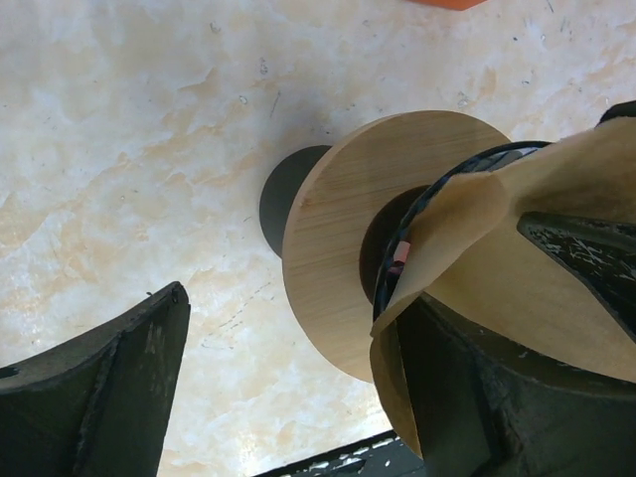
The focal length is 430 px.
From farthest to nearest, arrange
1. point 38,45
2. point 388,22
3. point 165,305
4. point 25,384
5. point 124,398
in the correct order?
point 388,22 → point 38,45 → point 165,305 → point 124,398 → point 25,384

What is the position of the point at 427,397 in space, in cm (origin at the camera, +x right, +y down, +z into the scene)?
(2.9, 4.2, 11.5)

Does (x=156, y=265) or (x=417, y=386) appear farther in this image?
(x=156, y=265)

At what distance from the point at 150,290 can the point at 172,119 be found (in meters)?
0.12

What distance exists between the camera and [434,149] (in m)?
0.17

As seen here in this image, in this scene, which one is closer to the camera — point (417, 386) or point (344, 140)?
point (417, 386)

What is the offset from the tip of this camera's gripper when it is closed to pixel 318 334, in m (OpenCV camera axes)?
(0.009, 0.020, 0.029)

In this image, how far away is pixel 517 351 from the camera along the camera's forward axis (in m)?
0.09

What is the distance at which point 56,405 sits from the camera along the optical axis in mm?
64

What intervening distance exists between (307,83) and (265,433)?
271 mm

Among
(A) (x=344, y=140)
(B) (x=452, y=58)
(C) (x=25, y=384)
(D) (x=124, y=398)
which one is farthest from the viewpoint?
(B) (x=452, y=58)

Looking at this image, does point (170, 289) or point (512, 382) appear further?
point (170, 289)

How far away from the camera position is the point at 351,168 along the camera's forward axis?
0.17 m

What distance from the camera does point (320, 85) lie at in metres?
0.30

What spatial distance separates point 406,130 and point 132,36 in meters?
0.19

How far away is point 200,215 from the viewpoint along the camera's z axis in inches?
11.49

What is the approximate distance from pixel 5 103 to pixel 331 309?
0.757 ft

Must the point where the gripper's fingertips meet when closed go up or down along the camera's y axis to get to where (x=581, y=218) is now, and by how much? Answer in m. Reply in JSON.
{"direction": "up", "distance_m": 0.025}

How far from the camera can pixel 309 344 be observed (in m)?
0.34

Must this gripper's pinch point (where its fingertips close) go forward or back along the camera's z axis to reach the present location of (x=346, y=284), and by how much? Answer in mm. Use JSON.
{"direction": "forward", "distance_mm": 27}

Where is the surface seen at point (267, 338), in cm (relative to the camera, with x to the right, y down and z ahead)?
(-3.9, 7.6, 32.7)

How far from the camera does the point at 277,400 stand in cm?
34.2

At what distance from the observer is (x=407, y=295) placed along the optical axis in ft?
0.37

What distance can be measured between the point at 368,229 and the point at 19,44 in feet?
0.77

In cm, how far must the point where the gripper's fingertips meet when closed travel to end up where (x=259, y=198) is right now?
16.3

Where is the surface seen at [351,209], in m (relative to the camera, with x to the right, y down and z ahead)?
(0.013, -0.011, 0.169)

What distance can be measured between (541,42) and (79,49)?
33.4cm
